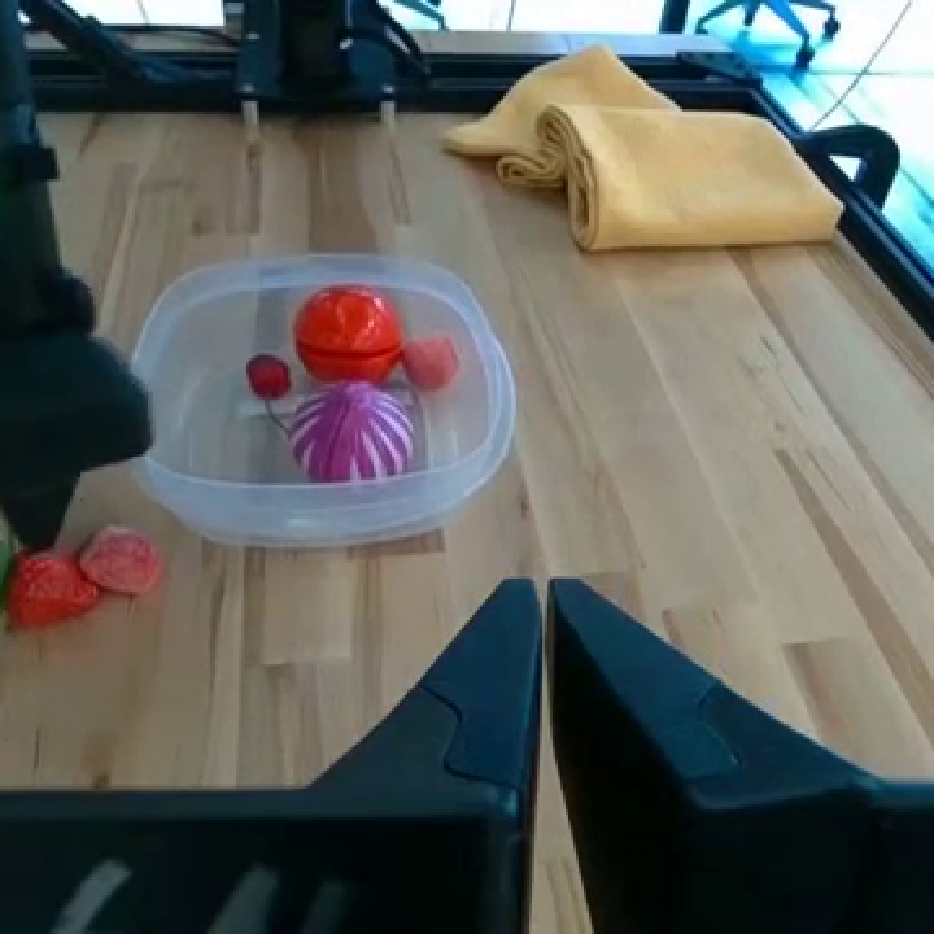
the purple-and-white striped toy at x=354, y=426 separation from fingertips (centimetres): 28.8
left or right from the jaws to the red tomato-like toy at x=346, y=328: left
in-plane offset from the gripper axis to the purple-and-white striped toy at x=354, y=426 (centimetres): left 6.4; down 6.2
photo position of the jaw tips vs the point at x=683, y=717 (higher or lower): higher
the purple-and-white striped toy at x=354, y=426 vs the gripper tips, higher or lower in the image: higher
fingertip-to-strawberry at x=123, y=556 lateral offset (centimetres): left 15.5
